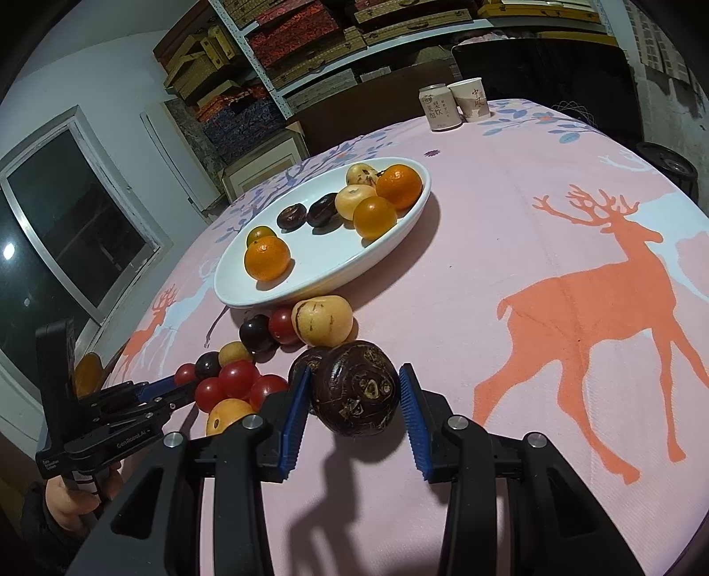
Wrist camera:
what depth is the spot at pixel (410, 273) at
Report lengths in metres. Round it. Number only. 0.20
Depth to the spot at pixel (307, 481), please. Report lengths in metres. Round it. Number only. 0.13
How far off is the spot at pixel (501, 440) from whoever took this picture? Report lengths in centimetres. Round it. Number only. 7
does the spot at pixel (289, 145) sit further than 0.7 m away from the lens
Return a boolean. true
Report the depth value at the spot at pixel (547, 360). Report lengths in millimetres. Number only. 113
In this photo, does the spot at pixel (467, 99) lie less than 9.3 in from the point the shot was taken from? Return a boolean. false
